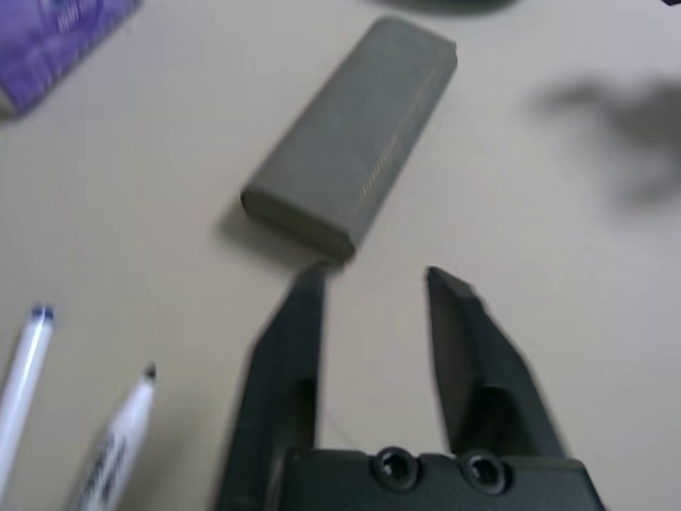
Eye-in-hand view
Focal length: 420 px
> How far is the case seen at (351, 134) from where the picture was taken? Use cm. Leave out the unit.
20.6
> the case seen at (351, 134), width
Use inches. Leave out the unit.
2.3
